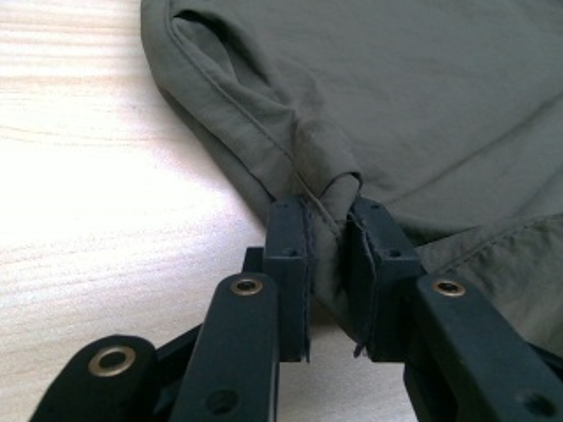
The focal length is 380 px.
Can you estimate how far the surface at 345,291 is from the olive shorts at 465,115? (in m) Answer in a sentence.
I get 0.122 metres.
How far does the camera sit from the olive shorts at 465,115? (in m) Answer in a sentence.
The depth is 0.173 metres.
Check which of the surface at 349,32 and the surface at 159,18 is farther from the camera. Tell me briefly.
The surface at 349,32, by depth.
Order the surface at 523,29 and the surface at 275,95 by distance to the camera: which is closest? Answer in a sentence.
The surface at 275,95 is closer.
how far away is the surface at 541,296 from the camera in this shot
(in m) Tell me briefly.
Around 0.131 metres.
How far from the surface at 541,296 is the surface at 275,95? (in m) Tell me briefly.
Estimated: 0.120 metres.
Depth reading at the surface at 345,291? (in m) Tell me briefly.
Looks like 0.096 metres.
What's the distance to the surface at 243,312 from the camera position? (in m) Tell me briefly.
Maybe 0.065 metres.
